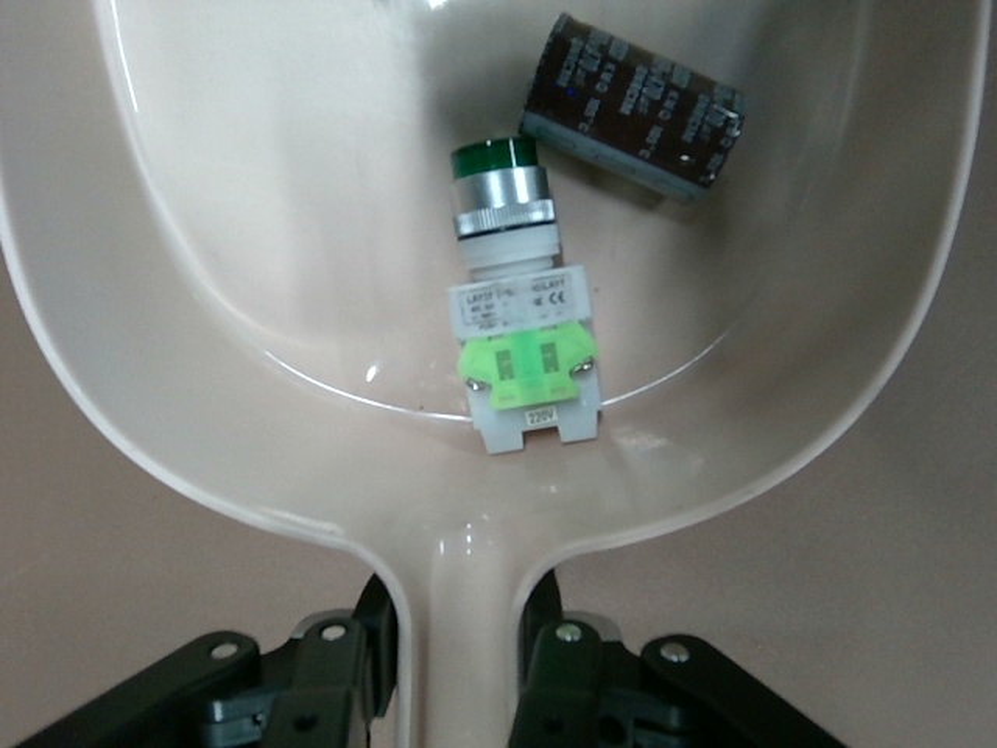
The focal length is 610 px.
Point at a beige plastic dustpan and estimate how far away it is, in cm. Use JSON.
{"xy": [189, 312], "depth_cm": 18.9}
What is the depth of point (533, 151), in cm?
18.2
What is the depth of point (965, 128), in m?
0.147
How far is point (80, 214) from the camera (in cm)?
16.5
